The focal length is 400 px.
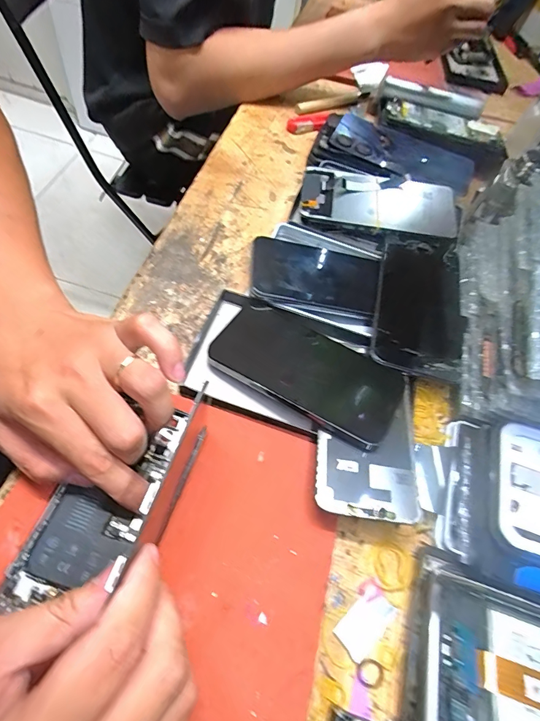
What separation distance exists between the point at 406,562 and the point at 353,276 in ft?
0.782

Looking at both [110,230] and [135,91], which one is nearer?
[135,91]

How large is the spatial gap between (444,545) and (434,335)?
27.0cm

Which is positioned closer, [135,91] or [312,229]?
[312,229]

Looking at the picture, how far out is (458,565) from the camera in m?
0.255

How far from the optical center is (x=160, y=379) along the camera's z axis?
224mm

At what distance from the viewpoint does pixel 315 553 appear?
10.03 inches

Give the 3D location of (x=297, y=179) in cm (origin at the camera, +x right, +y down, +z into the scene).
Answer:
(3.2, -20.6, 45.1)

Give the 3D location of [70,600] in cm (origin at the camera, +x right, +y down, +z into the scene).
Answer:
(-8.9, 10.7, 17.7)

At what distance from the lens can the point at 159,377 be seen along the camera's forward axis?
8.82 inches

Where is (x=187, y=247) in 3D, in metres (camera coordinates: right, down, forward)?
(-0.078, -0.107, 0.376)

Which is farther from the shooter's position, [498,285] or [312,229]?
[312,229]

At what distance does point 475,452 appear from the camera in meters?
0.288

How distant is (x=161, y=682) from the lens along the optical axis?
0.510 feet

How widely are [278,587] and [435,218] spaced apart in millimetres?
356

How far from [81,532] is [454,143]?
56.2 cm

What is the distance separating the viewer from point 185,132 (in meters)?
0.637

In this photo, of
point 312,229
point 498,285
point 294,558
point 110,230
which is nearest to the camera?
point 294,558

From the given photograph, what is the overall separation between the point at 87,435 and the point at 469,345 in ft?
0.982

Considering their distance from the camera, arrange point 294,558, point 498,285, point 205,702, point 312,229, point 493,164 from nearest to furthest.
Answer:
point 205,702
point 294,558
point 498,285
point 312,229
point 493,164

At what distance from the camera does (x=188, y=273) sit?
1.178ft

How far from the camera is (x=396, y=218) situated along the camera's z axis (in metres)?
0.398

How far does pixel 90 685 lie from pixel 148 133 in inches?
27.38
